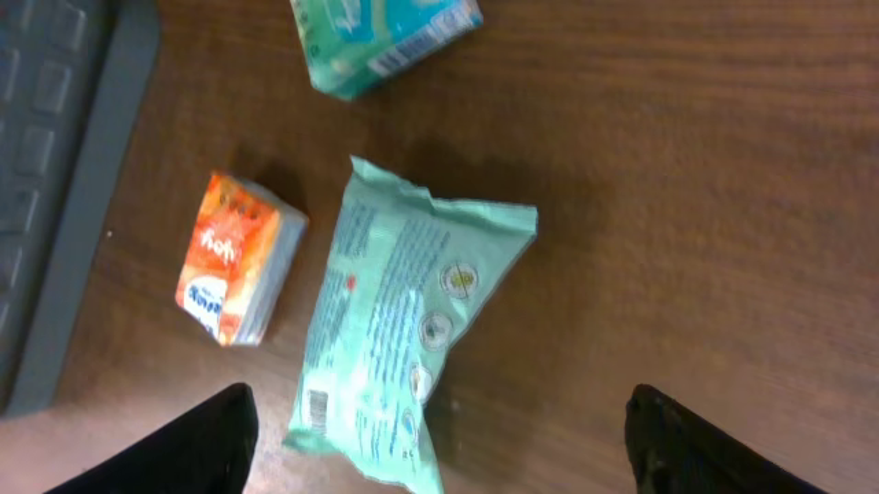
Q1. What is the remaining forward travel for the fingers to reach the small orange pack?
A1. 124 mm along the approach axis.

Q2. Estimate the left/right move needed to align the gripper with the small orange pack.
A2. 90 mm to the left.

